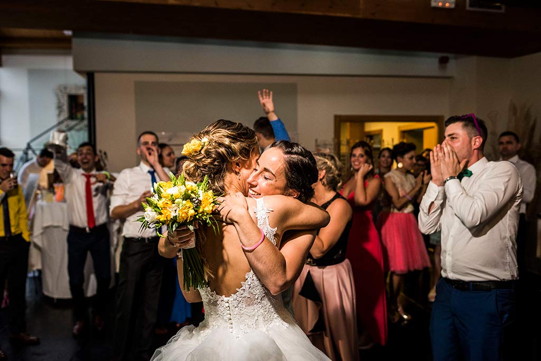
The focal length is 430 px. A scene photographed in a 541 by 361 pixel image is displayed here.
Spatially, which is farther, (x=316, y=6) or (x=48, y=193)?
(x=48, y=193)

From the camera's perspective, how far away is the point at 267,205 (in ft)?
4.85

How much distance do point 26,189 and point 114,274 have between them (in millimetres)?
1596

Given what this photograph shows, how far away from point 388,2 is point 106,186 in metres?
3.52

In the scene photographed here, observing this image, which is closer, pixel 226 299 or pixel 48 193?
pixel 226 299

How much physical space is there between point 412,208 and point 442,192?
2.30 metres

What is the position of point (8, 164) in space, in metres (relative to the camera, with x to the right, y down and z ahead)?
(-2.24, -0.14, 3.65)

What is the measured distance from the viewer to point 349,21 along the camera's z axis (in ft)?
15.2

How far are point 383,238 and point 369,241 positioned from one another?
36.7 inches

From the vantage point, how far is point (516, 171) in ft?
7.18

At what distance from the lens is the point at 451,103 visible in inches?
284

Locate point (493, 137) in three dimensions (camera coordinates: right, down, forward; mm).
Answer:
(3433, -664, 6586)

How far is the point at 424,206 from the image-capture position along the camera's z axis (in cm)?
238

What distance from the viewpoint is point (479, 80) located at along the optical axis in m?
6.65

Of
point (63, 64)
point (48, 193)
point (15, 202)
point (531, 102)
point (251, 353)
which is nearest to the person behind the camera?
point (251, 353)

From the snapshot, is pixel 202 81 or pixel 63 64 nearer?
pixel 202 81

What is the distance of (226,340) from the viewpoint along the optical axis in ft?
4.93

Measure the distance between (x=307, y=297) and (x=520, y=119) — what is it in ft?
17.3

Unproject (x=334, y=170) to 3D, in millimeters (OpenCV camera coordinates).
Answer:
(422, -65, 2832)

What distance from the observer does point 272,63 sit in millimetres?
6547

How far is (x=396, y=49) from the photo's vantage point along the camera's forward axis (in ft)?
19.5

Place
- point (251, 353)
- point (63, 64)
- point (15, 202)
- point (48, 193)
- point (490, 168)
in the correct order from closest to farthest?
point (251, 353) < point (490, 168) < point (15, 202) < point (48, 193) < point (63, 64)

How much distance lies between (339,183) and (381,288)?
112 cm
